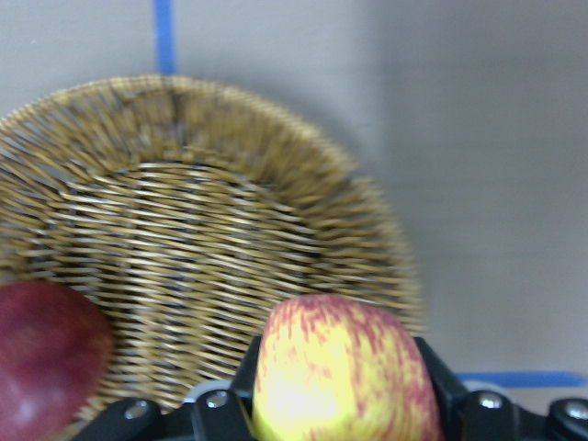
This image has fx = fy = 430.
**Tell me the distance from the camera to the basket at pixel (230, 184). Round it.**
about 0.23 m

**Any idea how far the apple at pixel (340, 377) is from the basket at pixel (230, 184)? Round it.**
about 0.14 m

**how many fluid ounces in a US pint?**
16 fluid ounces

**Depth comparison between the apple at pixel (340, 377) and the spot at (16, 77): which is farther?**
the spot at (16, 77)

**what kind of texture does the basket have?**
woven, wicker-like

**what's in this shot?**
A wrist-camera view of a round woven basket on a grey surface with blue tape, with a dark red fruit at the left and a red-and-yellow apple at the gripper.

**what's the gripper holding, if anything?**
a red-and-yellow apple

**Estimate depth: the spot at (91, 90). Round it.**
about 0.19 m

